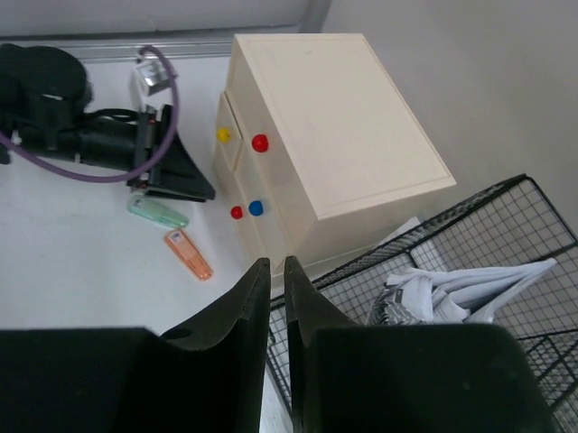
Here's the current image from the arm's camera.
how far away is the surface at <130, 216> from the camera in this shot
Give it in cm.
50.1 cm
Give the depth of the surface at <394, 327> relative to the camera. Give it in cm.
3.4 cm
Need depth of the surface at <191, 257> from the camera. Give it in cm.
48.9 cm
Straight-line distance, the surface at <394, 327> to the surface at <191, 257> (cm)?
47.9 cm
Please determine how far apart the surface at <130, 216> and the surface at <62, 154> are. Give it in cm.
14.4 cm
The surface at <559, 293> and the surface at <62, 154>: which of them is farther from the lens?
the surface at <559, 293>
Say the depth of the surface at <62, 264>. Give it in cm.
44.9 cm
